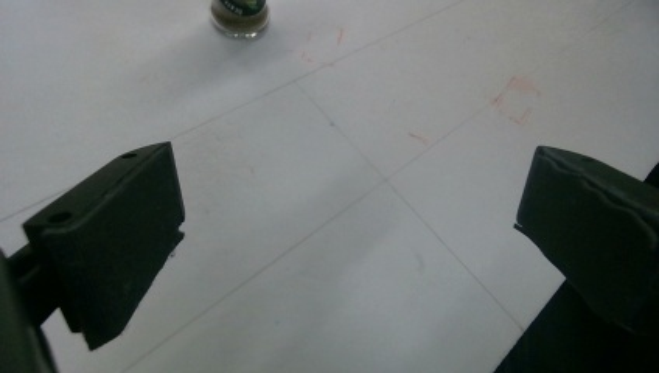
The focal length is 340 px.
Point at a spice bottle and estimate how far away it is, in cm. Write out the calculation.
Location: (247, 24)
Edge pixels: (213, 19), (268, 19)
Size in the image = 268 - 213 = 55 px
Physical size ≈ 3.7 cm
Distance = focal length × physical size / size in the image = 340 × 3.7 / 55 = 22.9 cm
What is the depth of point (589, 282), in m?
0.067
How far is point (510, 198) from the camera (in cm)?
21.0
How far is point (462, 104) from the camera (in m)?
0.241
